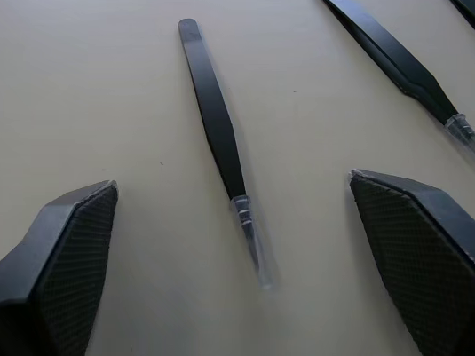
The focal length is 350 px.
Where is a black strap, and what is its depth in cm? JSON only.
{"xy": [406, 71], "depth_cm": 12.6}
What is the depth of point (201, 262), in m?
0.093
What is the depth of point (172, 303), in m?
0.088
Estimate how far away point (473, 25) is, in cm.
14.9
